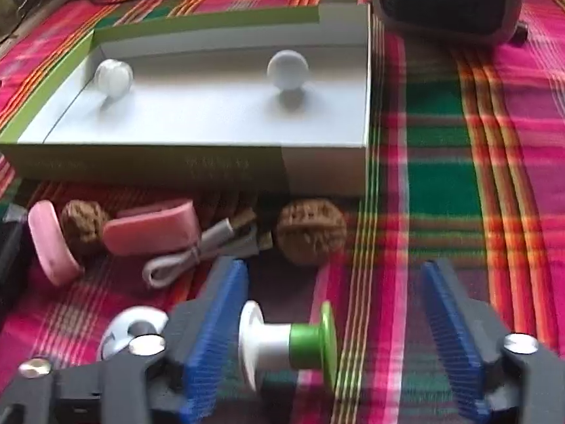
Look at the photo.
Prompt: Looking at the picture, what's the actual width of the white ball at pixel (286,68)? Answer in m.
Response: 0.026 m

